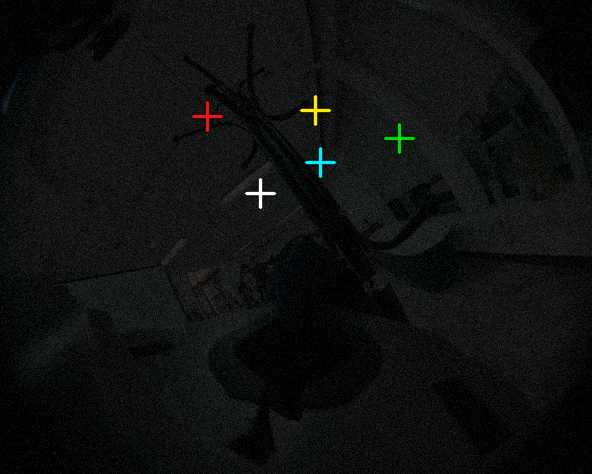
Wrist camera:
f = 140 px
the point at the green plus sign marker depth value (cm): 129
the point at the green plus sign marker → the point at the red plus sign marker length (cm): 233
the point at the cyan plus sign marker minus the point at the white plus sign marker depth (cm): 48
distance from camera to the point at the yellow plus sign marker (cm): 181
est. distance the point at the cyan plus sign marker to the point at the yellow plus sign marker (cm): 159
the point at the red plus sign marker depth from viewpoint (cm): 121
